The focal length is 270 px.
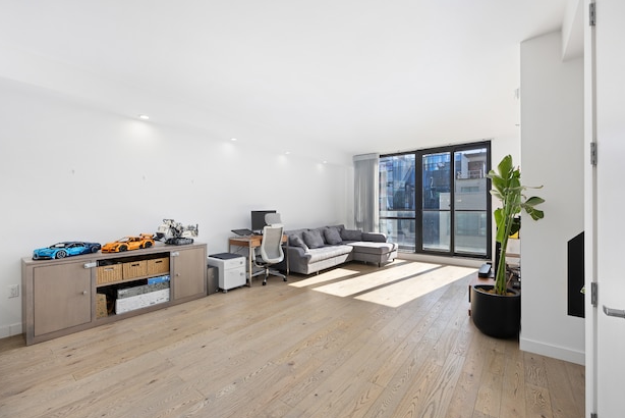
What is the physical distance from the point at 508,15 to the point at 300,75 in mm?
1915

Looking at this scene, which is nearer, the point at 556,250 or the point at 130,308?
the point at 556,250

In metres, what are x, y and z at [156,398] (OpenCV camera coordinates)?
(-1.06, 1.28, 1.81)

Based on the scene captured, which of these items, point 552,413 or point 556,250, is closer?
point 552,413

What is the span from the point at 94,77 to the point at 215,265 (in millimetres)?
2822

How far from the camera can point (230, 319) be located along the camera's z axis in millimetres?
3106

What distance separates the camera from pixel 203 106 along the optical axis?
4025 millimetres

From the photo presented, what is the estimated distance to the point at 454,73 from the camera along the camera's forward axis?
298 cm

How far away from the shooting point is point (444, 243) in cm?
649

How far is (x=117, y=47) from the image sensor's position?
8.31ft

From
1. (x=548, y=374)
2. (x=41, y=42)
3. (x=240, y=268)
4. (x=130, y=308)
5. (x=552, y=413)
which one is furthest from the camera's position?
(x=240, y=268)

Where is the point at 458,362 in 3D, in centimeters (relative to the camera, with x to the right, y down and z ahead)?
(120, 126, 222)

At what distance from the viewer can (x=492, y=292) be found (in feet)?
9.10

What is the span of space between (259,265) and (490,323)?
3.47m

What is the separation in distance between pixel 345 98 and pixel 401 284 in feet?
10.0

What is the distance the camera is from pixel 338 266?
19.3ft

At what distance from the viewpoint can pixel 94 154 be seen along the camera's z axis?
3.31 m

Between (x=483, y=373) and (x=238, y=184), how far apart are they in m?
4.32

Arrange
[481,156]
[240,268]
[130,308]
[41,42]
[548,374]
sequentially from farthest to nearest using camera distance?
1. [481,156]
2. [240,268]
3. [130,308]
4. [41,42]
5. [548,374]

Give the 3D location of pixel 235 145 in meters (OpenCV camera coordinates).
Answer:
(-1.42, -1.18, 4.95)

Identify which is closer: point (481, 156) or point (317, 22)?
point (317, 22)

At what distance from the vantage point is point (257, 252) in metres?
5.20

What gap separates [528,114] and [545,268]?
52.8 inches
